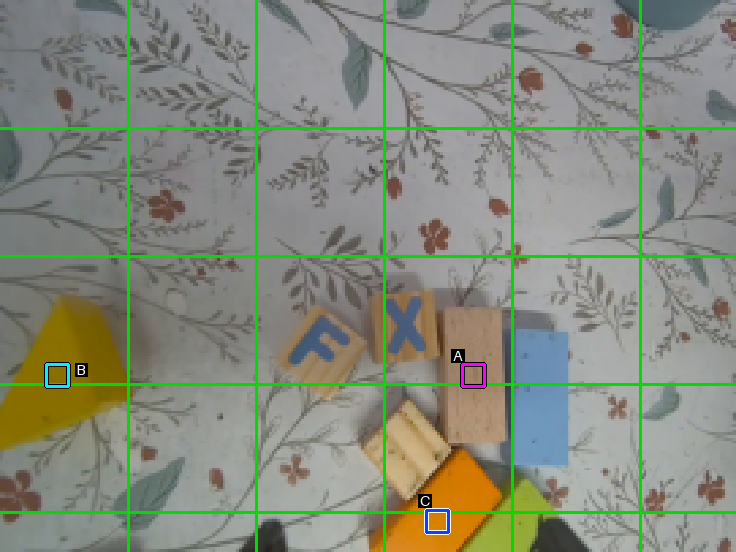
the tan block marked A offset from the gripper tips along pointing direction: 10.1 cm.
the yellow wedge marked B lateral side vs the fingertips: Left.
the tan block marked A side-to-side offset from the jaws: Right by 2.8 cm.
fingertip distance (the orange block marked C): 10.0 cm.
